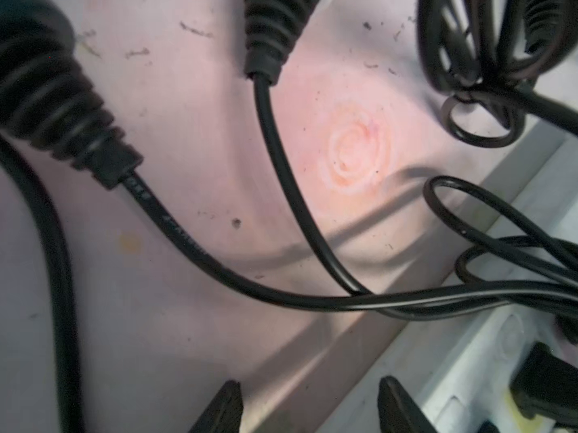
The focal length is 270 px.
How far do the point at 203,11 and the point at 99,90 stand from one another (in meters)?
0.04

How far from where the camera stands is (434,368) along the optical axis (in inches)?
3.65

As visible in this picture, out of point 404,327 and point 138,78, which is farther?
point 404,327

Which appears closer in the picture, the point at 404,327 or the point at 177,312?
the point at 177,312

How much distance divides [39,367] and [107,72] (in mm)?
77

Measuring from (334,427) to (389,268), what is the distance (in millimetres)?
63

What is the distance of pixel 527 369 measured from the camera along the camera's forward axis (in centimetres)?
10.1

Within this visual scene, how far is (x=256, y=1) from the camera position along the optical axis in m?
0.08

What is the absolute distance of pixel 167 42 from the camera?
8.4 cm

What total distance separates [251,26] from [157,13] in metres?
0.03

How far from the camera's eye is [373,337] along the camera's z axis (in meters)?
0.11

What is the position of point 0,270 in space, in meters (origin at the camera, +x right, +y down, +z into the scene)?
(-0.073, 0.013, 0.074)

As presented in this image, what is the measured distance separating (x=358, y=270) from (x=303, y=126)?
0.189 ft

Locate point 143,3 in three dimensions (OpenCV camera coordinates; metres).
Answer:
(-0.040, -0.056, 0.082)

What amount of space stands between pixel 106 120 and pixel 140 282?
4.3 centimetres

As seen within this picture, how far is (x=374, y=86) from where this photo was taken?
110 millimetres

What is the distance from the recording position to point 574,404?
0.09 metres

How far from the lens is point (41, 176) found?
0.250 feet

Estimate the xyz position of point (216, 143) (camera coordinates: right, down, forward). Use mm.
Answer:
(-23, -21, 90)

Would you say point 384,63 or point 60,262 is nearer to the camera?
point 60,262

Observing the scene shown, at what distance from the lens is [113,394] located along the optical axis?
82mm
